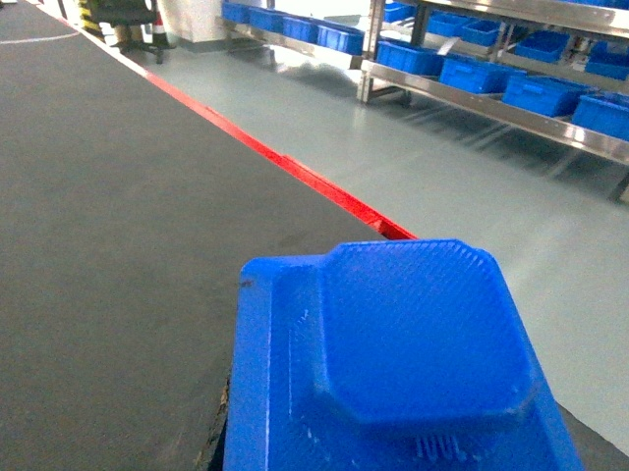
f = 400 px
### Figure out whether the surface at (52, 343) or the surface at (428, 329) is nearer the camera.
surface at (428, 329)

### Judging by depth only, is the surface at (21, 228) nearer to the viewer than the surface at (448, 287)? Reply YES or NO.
NO

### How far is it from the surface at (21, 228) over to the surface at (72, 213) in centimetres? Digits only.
5.5

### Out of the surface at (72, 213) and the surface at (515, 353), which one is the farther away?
surface at (72, 213)

